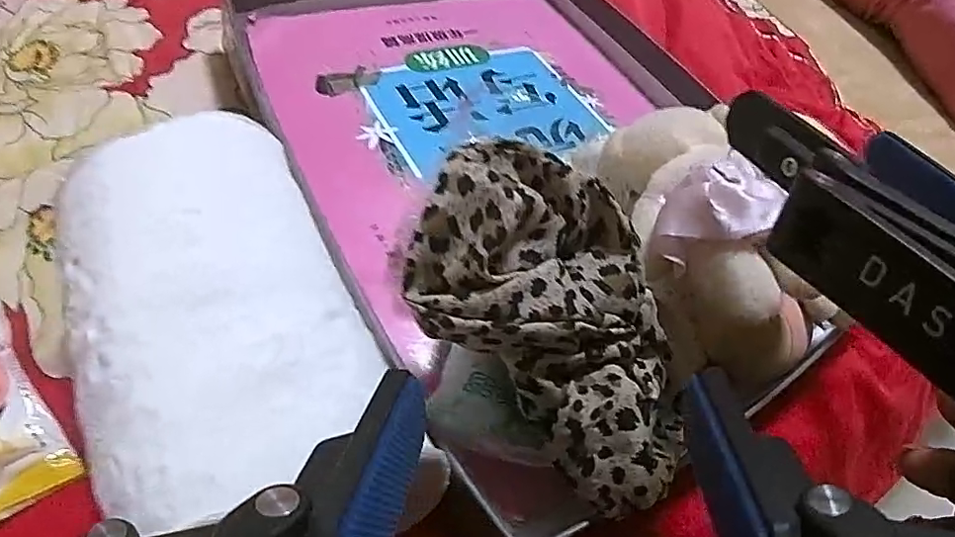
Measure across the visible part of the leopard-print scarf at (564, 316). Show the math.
True span ≈ 5.2 cm
Edge pixels: (503, 375), (641, 244)
Span in the image = √((641 - 503)² + (375 - 244)²) = 190 px
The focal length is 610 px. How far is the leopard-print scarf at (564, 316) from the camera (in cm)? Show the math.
Depth = focal length × true span / span in the image = 610 × 5.2 / 190 = 16.7 cm
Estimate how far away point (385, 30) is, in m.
0.324
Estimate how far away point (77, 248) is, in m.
0.127
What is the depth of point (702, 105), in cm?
33.3
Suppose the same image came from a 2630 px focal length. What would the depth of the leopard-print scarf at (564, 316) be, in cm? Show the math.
Depth = focal length × true span / span in the image = 2630 × 5.2 / 190 = 72.0 cm
